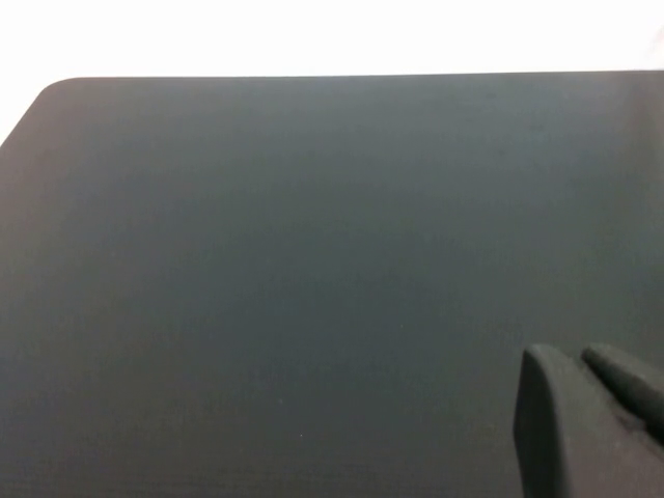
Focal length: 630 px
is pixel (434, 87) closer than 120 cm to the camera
yes
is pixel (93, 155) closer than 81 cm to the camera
yes
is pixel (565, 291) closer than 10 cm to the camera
no
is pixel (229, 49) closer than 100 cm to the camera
yes
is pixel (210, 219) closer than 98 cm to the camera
yes
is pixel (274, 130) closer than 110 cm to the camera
yes
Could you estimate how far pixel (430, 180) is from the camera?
about 42 cm
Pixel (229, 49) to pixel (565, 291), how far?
about 40 cm
